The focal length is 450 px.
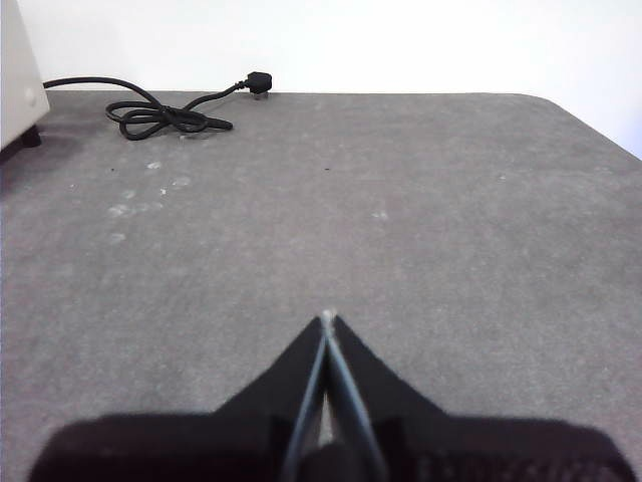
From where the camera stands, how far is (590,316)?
308mm

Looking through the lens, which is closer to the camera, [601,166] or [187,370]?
[187,370]

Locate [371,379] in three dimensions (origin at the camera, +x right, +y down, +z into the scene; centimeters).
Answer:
(0.9, 2.8, 9.1)

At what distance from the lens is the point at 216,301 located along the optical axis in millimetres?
309

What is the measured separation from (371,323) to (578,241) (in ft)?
0.689

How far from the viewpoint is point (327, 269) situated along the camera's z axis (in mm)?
343

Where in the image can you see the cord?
[161, 112]

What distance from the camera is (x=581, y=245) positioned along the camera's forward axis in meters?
0.379

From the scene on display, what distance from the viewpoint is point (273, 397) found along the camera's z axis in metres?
0.084

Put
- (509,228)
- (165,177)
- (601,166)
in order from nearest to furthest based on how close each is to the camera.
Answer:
(509,228)
(165,177)
(601,166)

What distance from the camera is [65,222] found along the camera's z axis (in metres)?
0.385

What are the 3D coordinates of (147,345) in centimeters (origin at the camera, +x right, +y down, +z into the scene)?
(-11.0, 6.4, 27.5)

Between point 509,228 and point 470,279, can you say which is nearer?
point 470,279

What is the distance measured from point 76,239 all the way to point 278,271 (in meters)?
0.168

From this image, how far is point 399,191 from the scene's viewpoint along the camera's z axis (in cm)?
45.2

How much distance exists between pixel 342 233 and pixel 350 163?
14.5 cm

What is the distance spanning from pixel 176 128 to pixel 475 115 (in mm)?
414

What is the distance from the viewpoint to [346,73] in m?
0.702
